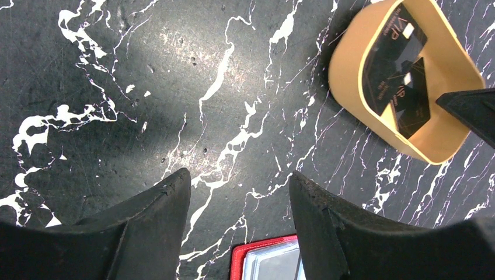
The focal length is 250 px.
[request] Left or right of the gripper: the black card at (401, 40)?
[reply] right
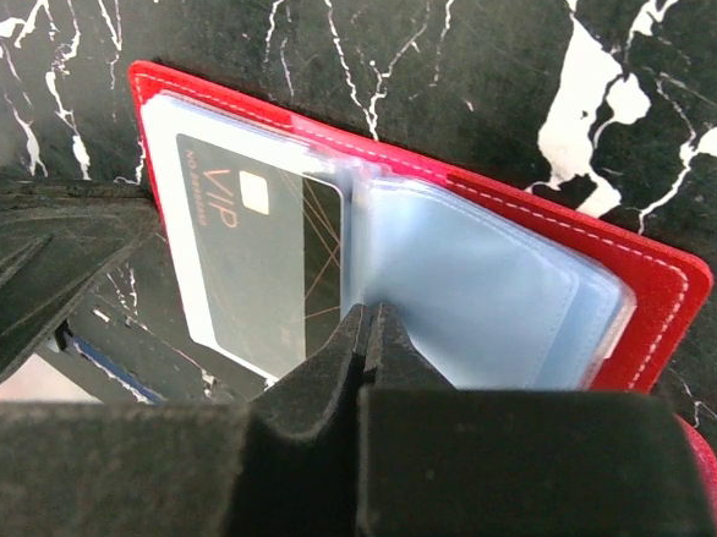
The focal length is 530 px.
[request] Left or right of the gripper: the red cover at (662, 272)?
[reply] right
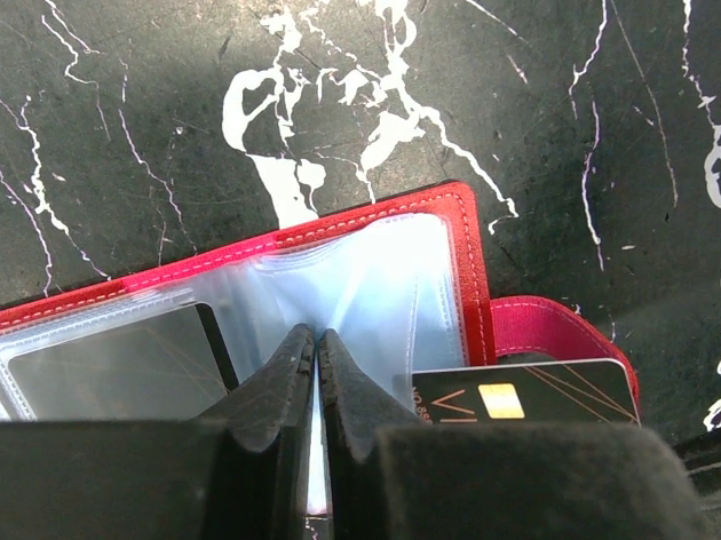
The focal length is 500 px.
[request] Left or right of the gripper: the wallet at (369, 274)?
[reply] right
